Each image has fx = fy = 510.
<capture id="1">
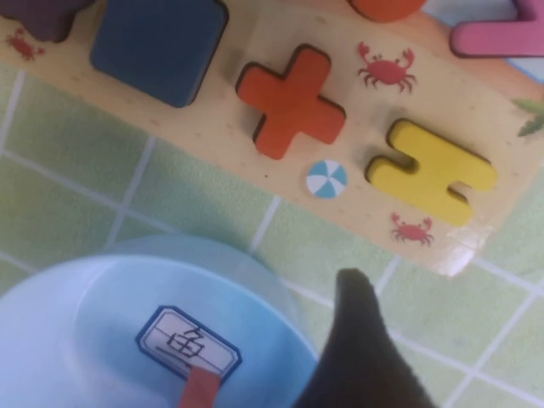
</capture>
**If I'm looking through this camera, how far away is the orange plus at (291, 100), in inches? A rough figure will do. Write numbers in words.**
six inches

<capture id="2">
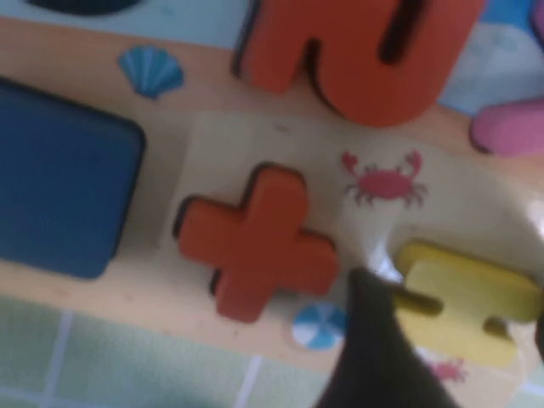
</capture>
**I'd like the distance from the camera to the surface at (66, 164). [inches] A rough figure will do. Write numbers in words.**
four inches

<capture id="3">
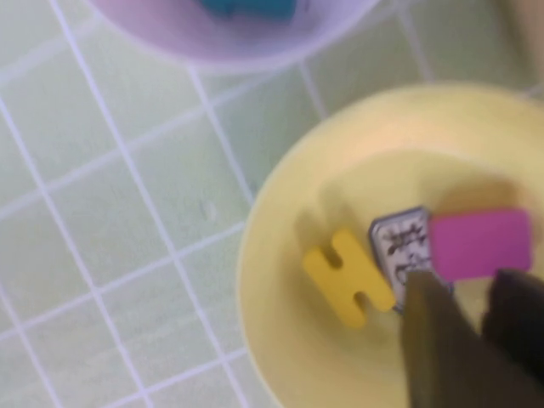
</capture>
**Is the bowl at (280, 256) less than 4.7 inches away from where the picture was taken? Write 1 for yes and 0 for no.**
0

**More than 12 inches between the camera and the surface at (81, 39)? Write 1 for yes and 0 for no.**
0

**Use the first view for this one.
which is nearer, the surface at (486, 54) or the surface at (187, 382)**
the surface at (486, 54)

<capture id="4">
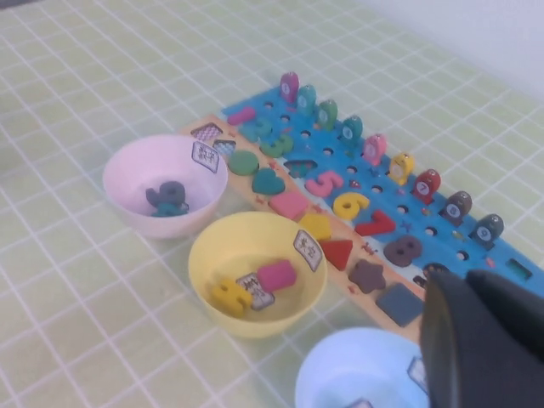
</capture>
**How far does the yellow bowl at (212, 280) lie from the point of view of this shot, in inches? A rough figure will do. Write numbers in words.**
nineteen inches

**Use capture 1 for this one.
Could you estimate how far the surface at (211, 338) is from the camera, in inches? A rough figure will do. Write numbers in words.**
eight inches

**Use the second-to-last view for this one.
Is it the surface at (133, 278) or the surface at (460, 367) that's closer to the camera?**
the surface at (460, 367)

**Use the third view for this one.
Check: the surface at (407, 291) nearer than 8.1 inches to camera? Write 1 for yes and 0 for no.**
1

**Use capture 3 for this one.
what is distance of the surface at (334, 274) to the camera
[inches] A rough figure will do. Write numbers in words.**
eight inches

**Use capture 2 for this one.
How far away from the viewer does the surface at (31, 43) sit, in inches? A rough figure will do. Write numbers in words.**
four inches

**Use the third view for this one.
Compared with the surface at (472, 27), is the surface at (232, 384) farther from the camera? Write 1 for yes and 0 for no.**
1

